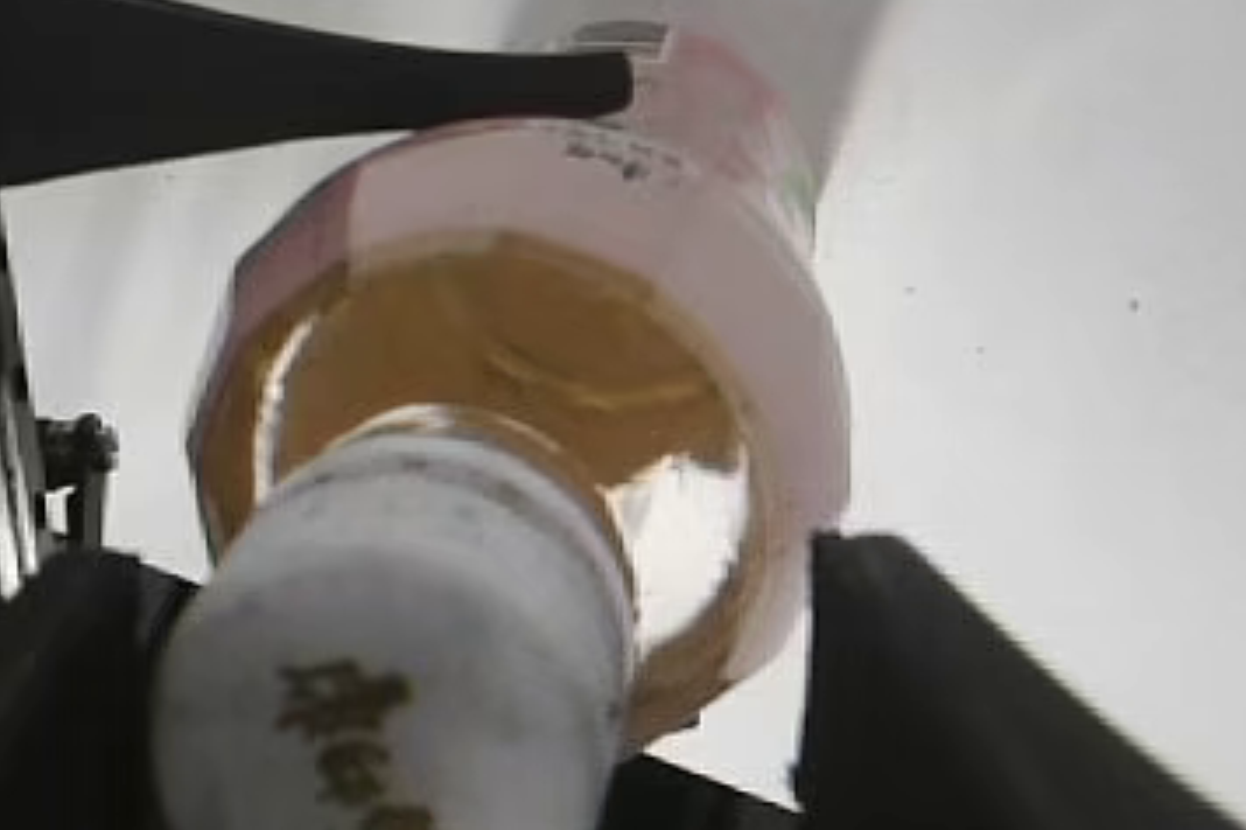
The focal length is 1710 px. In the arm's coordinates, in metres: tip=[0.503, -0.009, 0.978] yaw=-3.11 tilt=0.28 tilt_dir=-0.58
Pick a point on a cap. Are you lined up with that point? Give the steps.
Cap: pixel (397, 740)
Where the gripper would land: (474, 667)
Offset right in the image ≈ -0.001 m
Offset up in the image ≈ 0.005 m, ignoring height (the point only appears below the landing spot because of the viewpoint)
Image right, in the arm's axes = (cos(yaw), sin(yaw)) = (cos(-3.11), sin(-3.11)) = (-1.000, -0.032)
Image up, in the arm's axes = (-sin(yaw), cos(yaw)) = (0.032, -1.000)
Move = offset right × image right + offset up × image up = -0.001 × (-1.000, -0.032) + 0.005 × (0.032, -1.000) = (0.001, -0.005) m
Goal = tip + move = (0.503, -0.009) + (0.001, -0.005) = (0.504, -0.014) m
Distance to move = √(0.001² + (-0.005)²) = 0.005 m
Lined up (within 0.02 m)? 0.005 < 0.02, so yes
